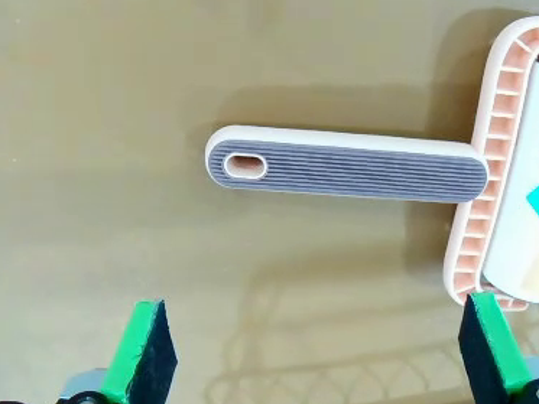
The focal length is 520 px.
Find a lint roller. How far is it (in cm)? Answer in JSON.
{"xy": [259, 157], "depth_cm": 20.8}
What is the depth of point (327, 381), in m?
0.28
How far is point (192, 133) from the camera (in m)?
0.21
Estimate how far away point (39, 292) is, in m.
0.23
